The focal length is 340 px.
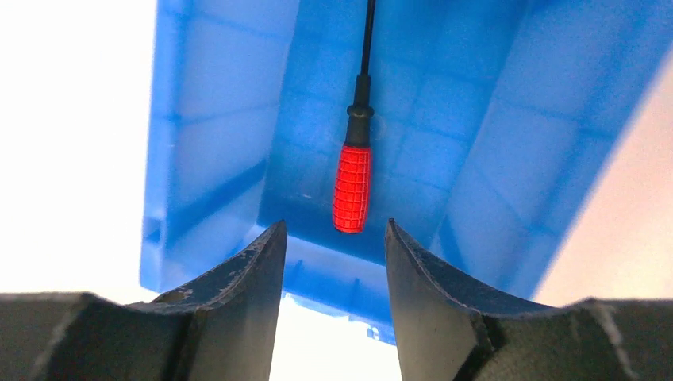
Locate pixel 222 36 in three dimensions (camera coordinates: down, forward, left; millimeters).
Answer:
(-61, 133, 46)

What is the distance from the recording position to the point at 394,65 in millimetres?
201

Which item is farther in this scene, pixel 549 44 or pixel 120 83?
pixel 120 83

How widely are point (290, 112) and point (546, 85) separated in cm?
14.0

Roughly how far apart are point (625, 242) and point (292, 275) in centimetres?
20.8

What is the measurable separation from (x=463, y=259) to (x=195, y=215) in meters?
0.138

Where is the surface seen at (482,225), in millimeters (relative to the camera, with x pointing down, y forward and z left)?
(17, 172, -72)

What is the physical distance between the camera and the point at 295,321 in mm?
287

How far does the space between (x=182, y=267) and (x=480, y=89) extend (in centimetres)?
18.6

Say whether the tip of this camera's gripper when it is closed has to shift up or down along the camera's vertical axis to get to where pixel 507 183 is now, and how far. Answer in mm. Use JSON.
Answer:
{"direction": "up", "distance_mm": 20}

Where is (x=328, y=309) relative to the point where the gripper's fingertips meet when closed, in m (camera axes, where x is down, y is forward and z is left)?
(0.056, 0.060, 0.005)

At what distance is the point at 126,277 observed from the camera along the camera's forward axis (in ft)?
0.977

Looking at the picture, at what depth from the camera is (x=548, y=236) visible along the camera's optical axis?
122 millimetres

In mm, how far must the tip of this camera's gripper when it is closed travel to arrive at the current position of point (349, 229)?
76

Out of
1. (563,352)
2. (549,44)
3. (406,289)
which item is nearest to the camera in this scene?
(563,352)

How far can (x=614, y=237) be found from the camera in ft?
0.681

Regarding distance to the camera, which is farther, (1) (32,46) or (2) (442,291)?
(1) (32,46)

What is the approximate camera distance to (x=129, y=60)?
0.232 meters

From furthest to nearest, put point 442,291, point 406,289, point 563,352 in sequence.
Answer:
point 406,289
point 442,291
point 563,352

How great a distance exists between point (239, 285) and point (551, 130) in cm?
13.0

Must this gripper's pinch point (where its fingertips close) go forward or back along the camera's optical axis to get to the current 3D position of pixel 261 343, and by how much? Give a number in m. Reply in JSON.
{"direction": "back", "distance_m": 0.053}

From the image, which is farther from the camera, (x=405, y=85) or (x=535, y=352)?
(x=405, y=85)

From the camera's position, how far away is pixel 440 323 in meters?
0.068

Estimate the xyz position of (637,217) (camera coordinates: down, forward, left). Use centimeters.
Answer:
(1.6, 20.1, -17.7)

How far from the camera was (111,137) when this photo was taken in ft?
0.836

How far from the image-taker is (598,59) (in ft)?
0.392

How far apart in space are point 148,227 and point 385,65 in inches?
5.96
